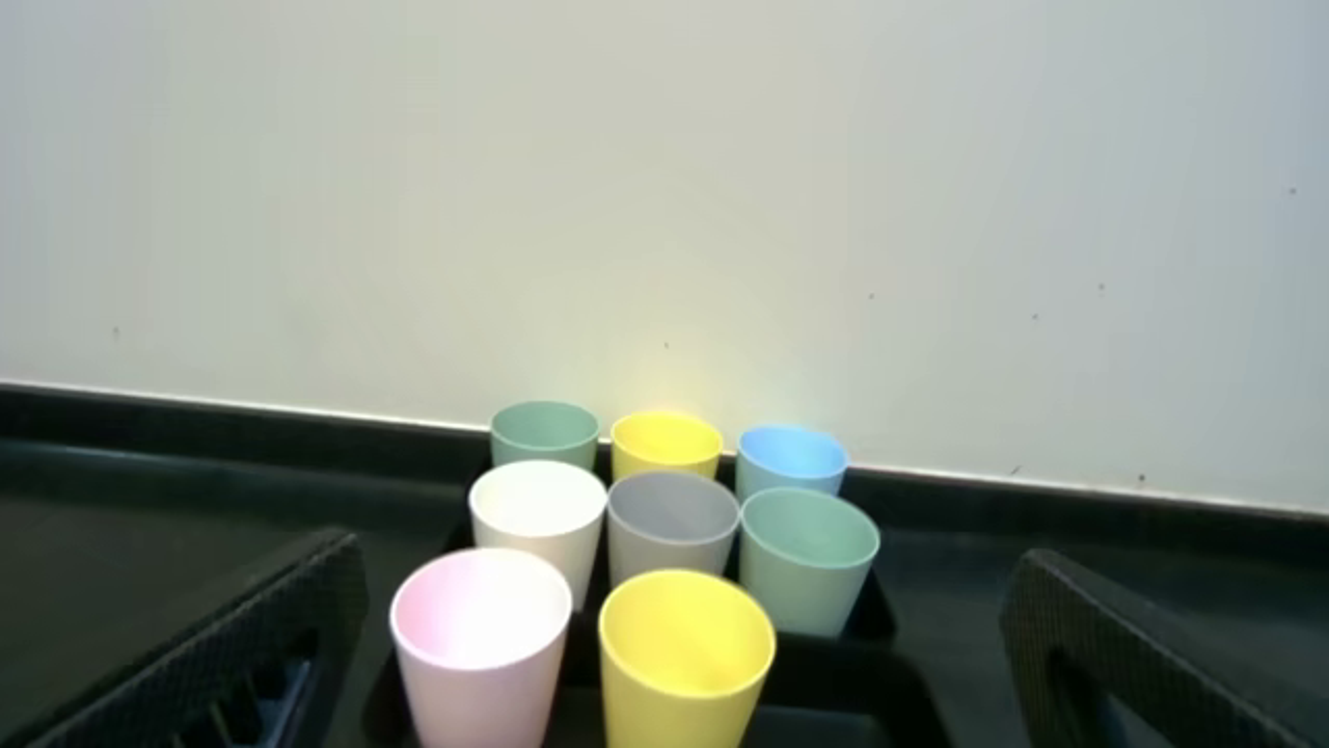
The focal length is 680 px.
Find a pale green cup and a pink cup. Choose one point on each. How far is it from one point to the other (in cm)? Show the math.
Pale green cup: at (804, 593), depth ≈ 35.4 cm
Pink cup: at (482, 603), depth ≈ 32.8 cm
Offset across the image ≈ 16.3 cm
Depth offset = 35.4 - 32.8 = 2.6 cm
Distance = √(offset across the image² + depth offset²) = √(16.3² + 2.6²) = 16.5 cm
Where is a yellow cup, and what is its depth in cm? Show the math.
Position in the image: (686, 626)
Opposite edges: (601, 658), (773, 658)
Span in the image = 773 - 601 = 172 px
Physical span ≈ 7.5 cm
Depth = focal length × physical span / span in the image = 680 × 7.5 / 172 = 29.7 cm
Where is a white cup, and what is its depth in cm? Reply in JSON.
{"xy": [536, 497], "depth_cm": 40.6}
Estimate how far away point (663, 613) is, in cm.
32.6
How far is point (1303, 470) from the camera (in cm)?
51.5
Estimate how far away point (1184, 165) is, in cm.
44.9
